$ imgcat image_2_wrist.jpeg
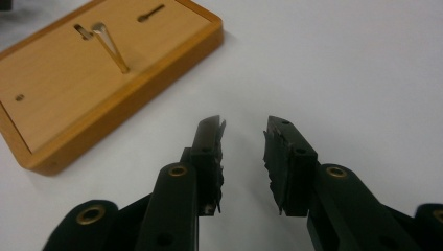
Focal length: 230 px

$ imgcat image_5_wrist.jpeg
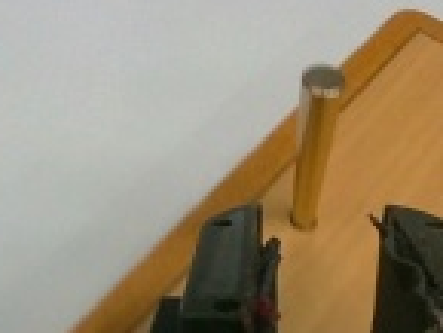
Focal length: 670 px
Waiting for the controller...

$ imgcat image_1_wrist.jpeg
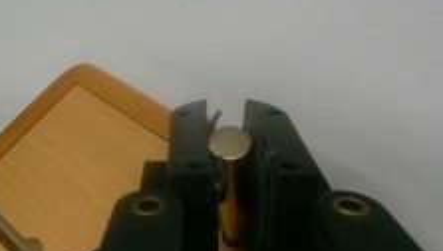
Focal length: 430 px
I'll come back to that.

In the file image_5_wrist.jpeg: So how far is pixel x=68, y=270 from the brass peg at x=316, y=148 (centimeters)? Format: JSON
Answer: {"answer_cm": 7.0}
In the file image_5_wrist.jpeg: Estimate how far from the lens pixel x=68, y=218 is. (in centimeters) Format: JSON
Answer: {"answer_cm": 17.1}
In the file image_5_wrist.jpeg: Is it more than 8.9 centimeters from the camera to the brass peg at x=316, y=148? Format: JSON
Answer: {"answer": true}
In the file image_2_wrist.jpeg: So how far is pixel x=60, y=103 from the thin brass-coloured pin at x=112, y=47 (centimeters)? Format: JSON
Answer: {"answer_cm": 5.3}
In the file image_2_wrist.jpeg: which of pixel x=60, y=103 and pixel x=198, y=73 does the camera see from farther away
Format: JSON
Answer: {"answer": "pixel x=198, y=73"}
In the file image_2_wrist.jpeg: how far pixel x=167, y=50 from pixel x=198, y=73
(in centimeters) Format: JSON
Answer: {"answer_cm": 3.0}
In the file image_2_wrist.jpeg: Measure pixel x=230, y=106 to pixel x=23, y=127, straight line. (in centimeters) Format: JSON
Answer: {"answer_cm": 13.8}
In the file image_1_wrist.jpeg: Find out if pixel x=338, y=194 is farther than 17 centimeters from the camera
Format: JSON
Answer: {"answer": false}
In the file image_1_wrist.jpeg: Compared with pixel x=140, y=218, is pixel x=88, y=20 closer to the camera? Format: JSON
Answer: {"answer": false}
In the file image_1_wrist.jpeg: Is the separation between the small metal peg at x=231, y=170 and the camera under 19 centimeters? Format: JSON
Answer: {"answer": true}
